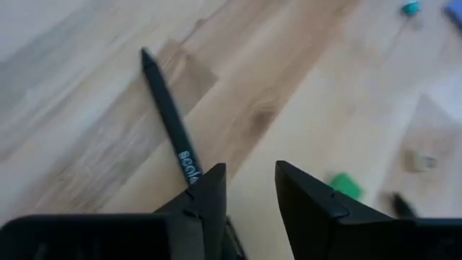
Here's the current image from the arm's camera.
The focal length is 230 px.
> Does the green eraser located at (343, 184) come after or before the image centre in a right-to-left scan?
before
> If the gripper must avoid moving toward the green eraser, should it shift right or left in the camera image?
left
